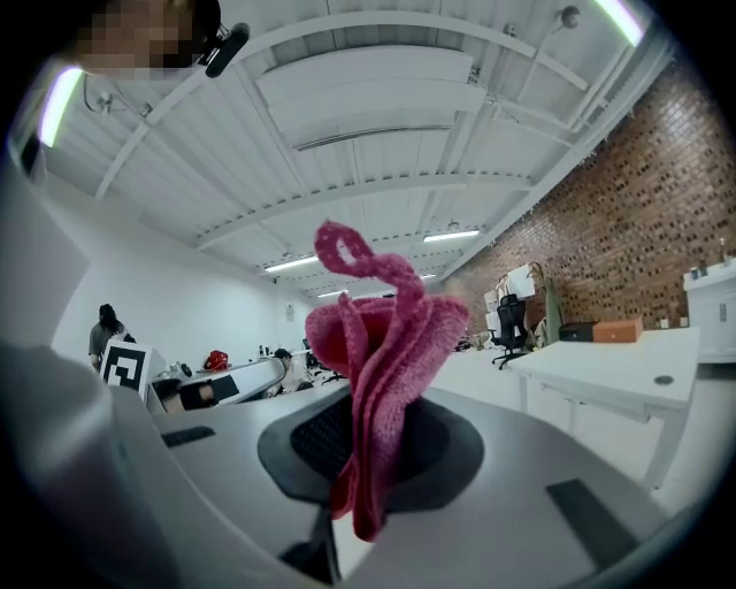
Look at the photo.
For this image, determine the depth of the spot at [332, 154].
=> Around 1.59 m
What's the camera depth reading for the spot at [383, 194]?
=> Around 2.16 m
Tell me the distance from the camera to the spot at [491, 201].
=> Around 2.69 m
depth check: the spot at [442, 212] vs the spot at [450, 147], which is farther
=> The spot at [442, 212]
